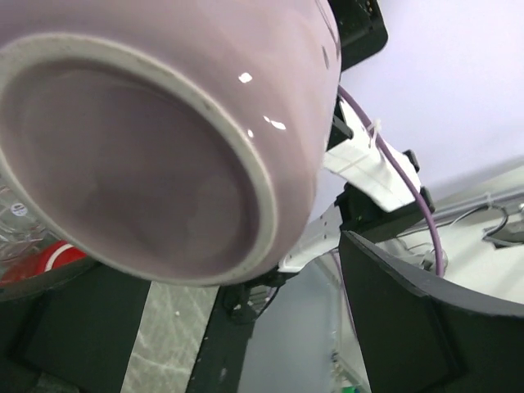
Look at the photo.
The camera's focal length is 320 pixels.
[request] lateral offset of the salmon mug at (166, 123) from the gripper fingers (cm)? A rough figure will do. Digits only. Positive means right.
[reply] -1
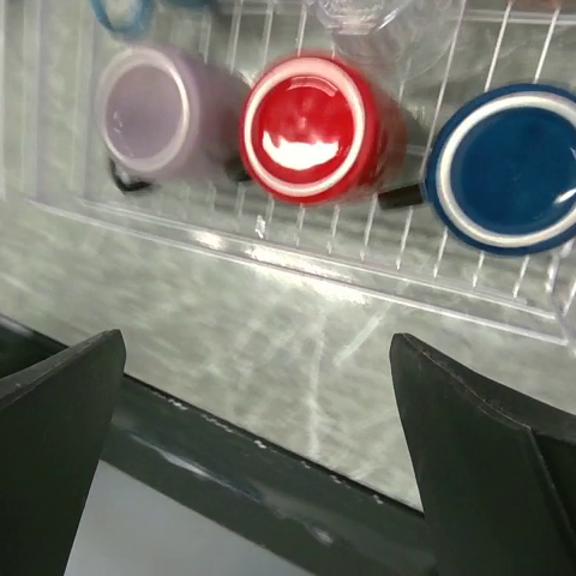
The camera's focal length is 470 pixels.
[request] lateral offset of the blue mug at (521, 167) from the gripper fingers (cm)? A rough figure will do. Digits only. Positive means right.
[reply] 12
